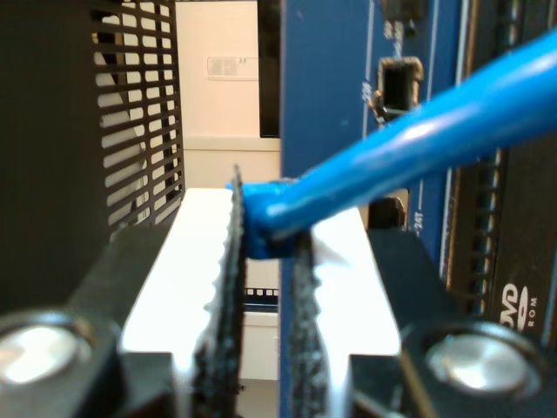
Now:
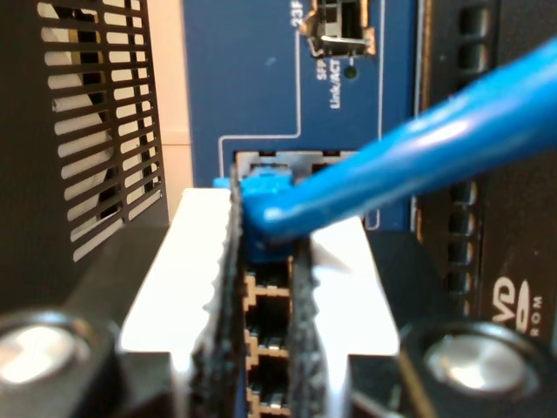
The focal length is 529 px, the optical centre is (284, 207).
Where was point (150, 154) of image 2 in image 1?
[174, 164]
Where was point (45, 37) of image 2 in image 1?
[97, 60]
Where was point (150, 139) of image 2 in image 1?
[174, 151]
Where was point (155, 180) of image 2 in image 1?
[176, 188]
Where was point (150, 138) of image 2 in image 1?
[174, 150]
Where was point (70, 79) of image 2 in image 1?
[114, 98]
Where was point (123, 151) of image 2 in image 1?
[153, 161]
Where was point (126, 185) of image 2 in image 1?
[154, 193]
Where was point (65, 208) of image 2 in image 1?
[107, 214]
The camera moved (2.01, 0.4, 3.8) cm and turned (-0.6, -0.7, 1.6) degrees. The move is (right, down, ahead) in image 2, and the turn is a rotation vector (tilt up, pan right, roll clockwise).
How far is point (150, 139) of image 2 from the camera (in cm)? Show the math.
Same point in image 1: (174, 151)
Lens distortion: small
Without the rotation = (174, 151) rotated by (0.6, 0.7, -1.6) degrees = (179, 149)
Disparity in x = 179 − 150 = 29 px
Pixels from centre = 179 − 284 = -105 px
Depth = (focal length × move right − pixels from centre × move ahead) ÷ disparity = (529 × 2.01 − (-105) × 3.8) ÷ 29 = (1063.29 − (-399)) ÷ 29 = 1462.29 ÷ 29 = 50.4 cm
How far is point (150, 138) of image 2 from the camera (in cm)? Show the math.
Same point in image 1: (174, 150)
Lens distortion: small
Without the rotation = (174, 150) rotated by (0.6, 0.7, -1.6) degrees = (179, 148)
Disparity in x = 179 − 150 = 29 px
Pixels from centre = 179 − 284 = -105 px
Depth = (focal length × move right − pixels from centre × move ahead) ÷ disparity = (529 × 2.01 − (-105) × 3.8) ÷ 29 = (1063.29 − (-399)) ÷ 29 = 1462.29 ÷ 29 = 50.4 cm
